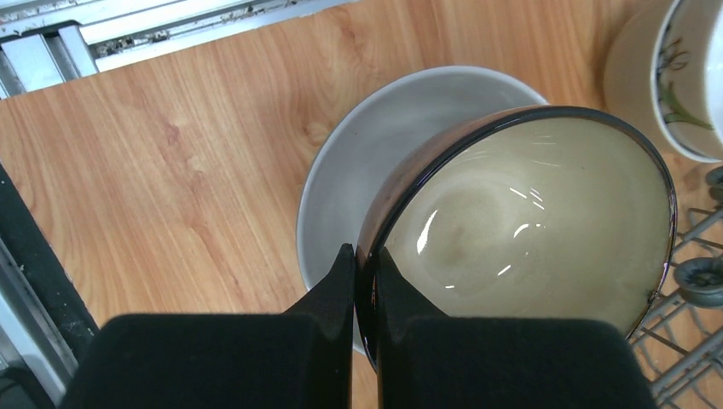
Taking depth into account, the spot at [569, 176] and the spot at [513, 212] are 1.2 in apart.
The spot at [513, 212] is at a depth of 6.9 in.
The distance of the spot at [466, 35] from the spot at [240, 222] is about 7.4 in.
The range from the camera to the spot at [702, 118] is 7.4 in.
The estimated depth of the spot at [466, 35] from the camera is 9.3 in.
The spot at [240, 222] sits 9.0 in from the camera.
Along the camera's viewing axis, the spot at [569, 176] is 6.2 in out.
